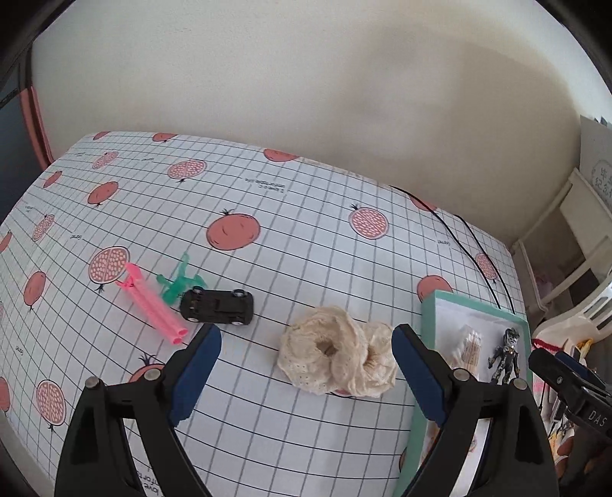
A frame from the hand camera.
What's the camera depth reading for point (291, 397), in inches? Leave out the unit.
8.0
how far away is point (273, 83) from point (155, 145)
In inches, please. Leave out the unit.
11.3
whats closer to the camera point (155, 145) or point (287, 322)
point (287, 322)
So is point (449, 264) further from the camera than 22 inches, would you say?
No
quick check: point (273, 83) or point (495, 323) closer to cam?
point (495, 323)
